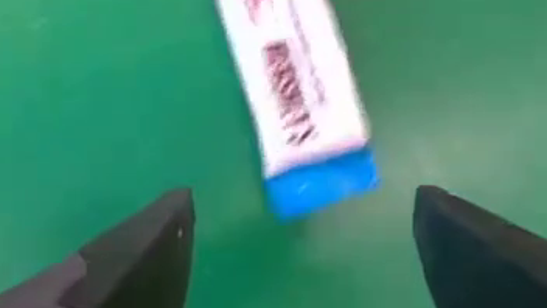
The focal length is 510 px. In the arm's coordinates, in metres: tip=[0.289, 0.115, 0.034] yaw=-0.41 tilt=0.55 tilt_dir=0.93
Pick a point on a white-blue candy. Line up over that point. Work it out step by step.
White-blue candy: pixel (282, 56)
Where the gripper would land: (280, 213)
Offset right in the picture ≈ -0.001 m
Offset up in the picture ≈ 0.044 m
Picture right, in the arm's axes = (cos(yaw), sin(yaw)) = (cos(-0.41), sin(-0.41)) = (0.917, -0.399)
Picture up, in the arm's axes = (-sin(yaw), cos(yaw)) = (0.399, 0.917)
Move = offset right × picture right + offset up × picture up = -0.001 × (0.917, -0.399) + 0.044 × (0.399, 0.917) = (0.017, 0.041) m
New position = tip + move = (0.289, 0.115) + (0.017, 0.041) = (0.306, 0.156) m
Length of the move = √(0.017² + 0.041²) = 0.044 m
Lined up already (within 0.02 m)? 0.044 ≥ 0.02, so no
